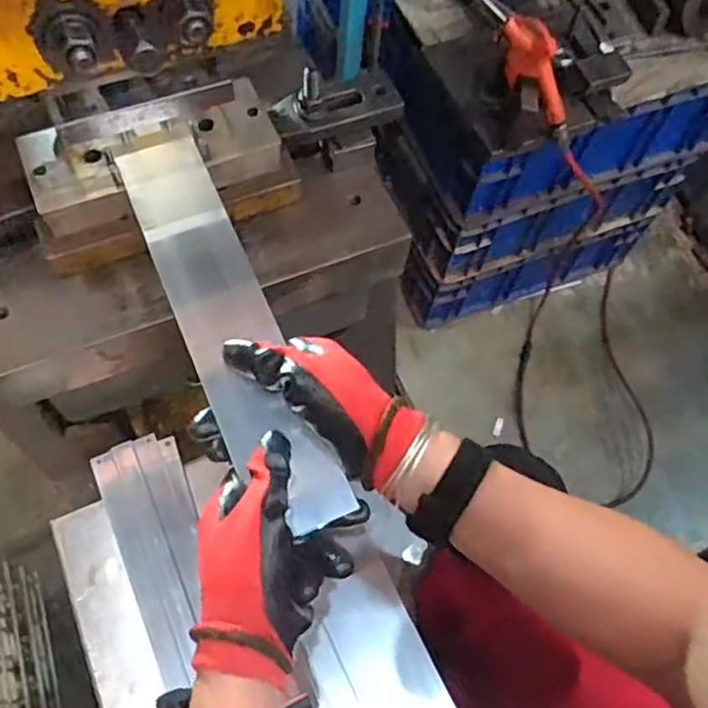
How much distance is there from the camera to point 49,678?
873mm

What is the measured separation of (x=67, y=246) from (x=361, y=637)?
371 mm

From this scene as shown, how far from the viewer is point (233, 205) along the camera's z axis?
54.3cm

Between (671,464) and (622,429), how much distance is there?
102mm

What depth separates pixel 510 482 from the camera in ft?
1.28

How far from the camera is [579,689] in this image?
482 mm

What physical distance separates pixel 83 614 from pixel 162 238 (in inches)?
13.12

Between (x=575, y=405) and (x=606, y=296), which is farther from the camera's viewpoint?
(x=606, y=296)

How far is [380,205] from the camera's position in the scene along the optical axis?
0.58 metres

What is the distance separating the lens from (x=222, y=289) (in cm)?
46.8

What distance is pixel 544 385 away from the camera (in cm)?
124.2

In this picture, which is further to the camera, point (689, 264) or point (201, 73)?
point (689, 264)

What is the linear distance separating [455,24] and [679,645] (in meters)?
0.82

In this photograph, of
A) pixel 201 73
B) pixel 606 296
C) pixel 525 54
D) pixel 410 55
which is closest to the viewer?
pixel 201 73

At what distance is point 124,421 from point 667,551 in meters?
0.78

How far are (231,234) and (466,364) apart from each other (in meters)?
0.86

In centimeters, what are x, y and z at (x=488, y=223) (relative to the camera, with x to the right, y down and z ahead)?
(20.9, -20.3, 104.2)

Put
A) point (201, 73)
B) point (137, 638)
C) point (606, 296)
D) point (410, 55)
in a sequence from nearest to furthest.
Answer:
point (201, 73)
point (137, 638)
point (410, 55)
point (606, 296)

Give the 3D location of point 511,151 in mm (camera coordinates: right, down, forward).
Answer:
(189, -244, 807)

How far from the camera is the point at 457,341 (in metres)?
1.30

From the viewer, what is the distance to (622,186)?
1128 mm

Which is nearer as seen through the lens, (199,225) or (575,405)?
(199,225)

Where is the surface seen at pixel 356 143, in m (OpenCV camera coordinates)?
(0.003, -0.181, 0.577)
